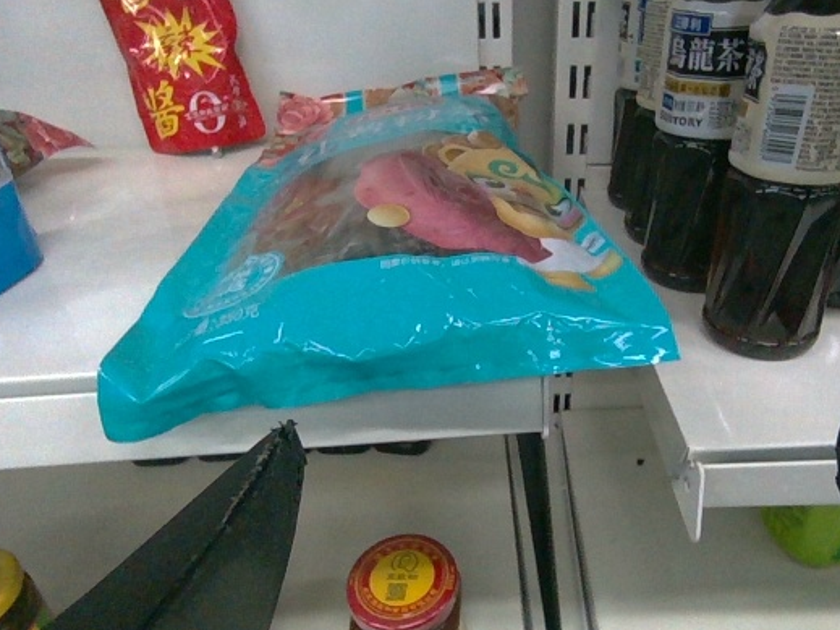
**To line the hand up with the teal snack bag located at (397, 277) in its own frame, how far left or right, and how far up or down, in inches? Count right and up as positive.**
(-2.0, -1.9)

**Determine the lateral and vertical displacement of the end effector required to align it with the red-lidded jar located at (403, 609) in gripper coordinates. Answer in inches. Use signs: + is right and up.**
(-2.8, -11.4)

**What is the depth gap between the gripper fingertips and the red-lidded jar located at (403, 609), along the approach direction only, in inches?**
6.9

